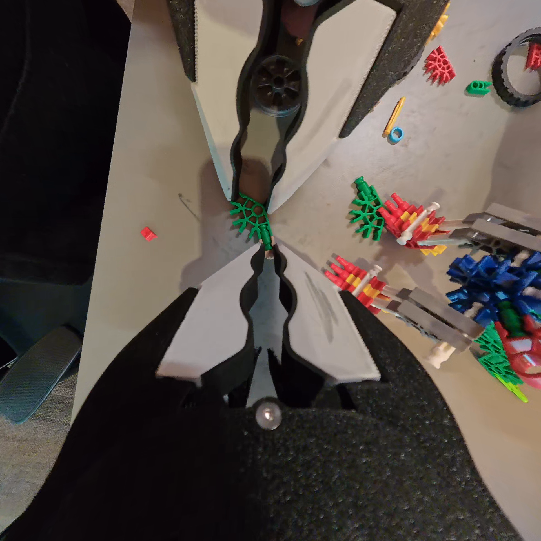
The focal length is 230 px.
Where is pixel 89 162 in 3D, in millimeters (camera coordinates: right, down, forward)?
(-126, -75, 158)

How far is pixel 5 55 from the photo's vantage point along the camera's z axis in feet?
0.355

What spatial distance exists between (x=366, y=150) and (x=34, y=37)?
0.644 feet

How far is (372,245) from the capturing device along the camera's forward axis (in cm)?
16.3

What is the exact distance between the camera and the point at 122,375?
0.063m

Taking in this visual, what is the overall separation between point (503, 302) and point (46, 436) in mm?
1803

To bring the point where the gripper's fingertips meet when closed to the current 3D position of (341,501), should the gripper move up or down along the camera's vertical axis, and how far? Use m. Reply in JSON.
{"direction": "down", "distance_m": 0.055}

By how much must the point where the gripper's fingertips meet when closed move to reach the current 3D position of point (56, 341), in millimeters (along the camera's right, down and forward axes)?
(-448, 164, 322)

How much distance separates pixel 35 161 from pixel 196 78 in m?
0.111

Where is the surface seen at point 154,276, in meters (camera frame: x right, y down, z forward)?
(-0.081, 0.004, 0.158)

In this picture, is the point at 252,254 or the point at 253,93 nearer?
the point at 252,254

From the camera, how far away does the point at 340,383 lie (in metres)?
0.062

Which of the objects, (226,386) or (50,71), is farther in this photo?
(50,71)

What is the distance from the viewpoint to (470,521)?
0.124 ft

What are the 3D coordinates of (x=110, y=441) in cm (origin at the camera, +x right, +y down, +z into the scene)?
(-3.5, 3.8, 5.0)

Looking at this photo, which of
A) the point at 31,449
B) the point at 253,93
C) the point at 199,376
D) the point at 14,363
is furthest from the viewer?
the point at 31,449

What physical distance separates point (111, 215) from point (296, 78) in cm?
15.5

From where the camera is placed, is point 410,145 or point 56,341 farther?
point 56,341

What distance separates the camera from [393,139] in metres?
0.156

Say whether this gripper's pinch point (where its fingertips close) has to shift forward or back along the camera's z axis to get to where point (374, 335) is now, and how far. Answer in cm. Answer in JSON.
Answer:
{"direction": "back", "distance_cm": 7.6}

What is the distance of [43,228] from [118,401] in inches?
6.06

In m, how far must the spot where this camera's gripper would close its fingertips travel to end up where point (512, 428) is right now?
0.231

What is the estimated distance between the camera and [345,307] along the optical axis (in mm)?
87

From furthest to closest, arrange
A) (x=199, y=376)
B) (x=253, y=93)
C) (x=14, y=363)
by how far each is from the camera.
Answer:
(x=14, y=363) → (x=253, y=93) → (x=199, y=376)

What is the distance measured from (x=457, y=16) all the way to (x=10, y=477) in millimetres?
2125

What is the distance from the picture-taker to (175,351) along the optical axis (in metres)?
0.069

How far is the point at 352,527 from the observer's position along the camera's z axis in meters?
0.037
